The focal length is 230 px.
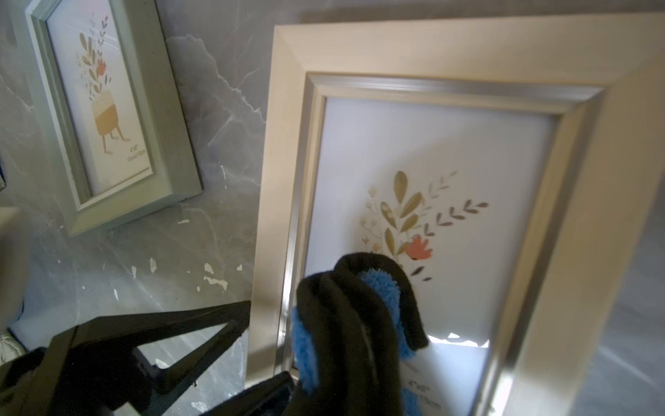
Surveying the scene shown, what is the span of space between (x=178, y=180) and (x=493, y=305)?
0.627 feet

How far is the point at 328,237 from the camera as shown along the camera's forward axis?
0.431 ft

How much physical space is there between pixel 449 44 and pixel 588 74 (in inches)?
1.75

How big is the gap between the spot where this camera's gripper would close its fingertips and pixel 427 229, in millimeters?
63

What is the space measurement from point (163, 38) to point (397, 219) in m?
0.195

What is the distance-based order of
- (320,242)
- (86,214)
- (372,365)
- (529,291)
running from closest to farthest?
(372,365) < (529,291) < (320,242) < (86,214)

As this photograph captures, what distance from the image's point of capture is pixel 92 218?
187 millimetres

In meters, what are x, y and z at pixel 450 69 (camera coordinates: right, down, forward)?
(0.045, -0.050, 0.090)

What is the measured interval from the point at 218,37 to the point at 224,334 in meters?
0.169

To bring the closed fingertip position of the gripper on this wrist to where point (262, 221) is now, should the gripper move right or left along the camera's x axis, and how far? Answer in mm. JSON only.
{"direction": "left", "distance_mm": 42}

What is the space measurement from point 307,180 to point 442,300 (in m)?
0.089

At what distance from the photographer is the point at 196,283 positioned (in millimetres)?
181

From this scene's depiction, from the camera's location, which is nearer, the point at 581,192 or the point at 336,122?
the point at 581,192

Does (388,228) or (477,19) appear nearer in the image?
(477,19)

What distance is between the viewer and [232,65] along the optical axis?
14.5cm

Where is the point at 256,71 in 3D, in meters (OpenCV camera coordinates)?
(-0.046, -0.076, 0.139)

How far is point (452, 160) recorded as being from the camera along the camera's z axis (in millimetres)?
105

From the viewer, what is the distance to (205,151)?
16.2cm

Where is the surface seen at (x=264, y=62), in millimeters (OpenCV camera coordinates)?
(-41, -80, 136)

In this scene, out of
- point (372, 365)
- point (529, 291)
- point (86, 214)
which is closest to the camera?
point (372, 365)

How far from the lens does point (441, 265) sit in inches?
4.43

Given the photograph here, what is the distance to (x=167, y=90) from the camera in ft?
0.520

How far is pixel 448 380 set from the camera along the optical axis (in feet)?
0.390

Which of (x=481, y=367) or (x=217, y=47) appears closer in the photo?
(x=481, y=367)

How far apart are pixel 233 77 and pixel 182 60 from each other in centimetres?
4.8

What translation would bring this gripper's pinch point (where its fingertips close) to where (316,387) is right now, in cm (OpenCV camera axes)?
(-0.6, -0.4, -3.1)

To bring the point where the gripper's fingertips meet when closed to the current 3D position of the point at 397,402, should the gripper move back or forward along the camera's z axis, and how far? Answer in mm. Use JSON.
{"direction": "back", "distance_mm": 35}
